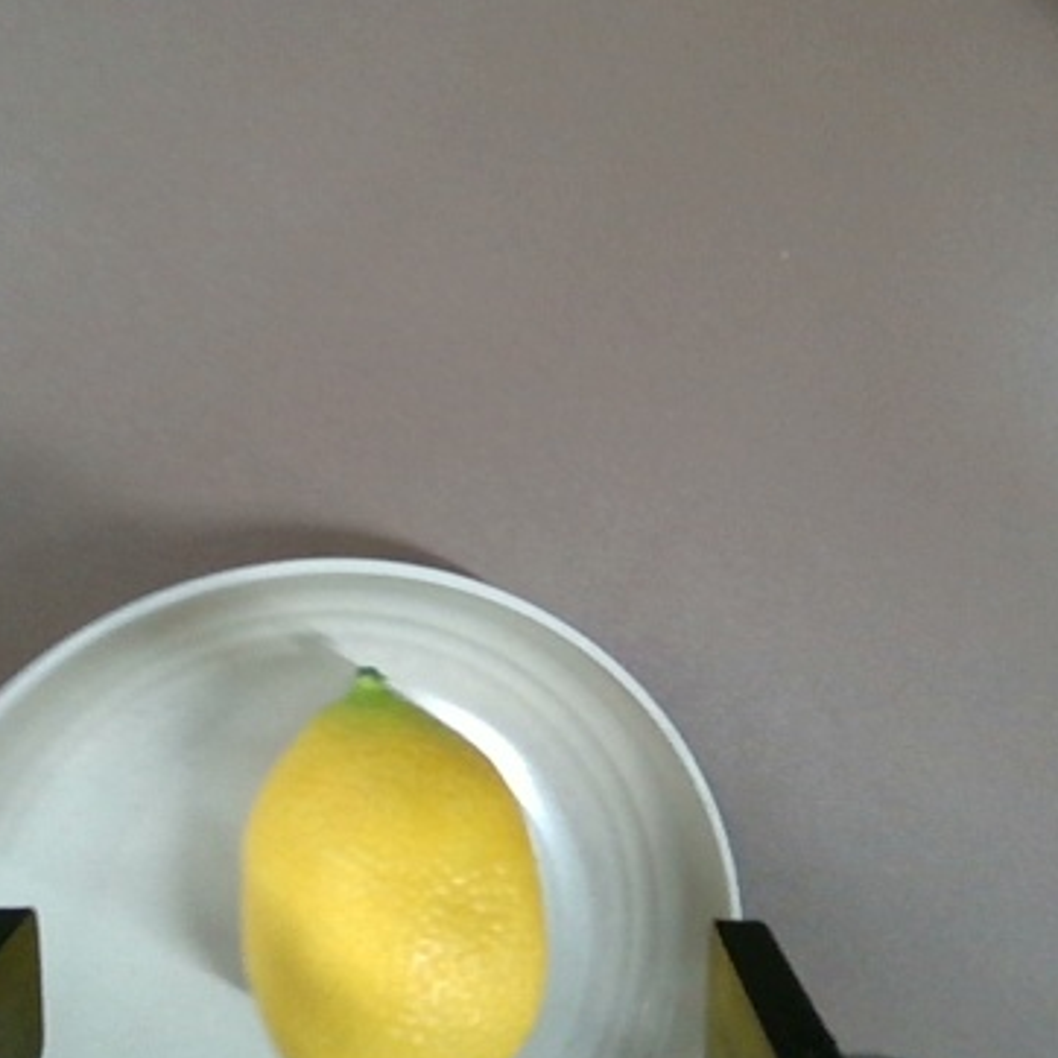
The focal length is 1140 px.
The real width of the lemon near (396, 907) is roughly 7.3 cm.
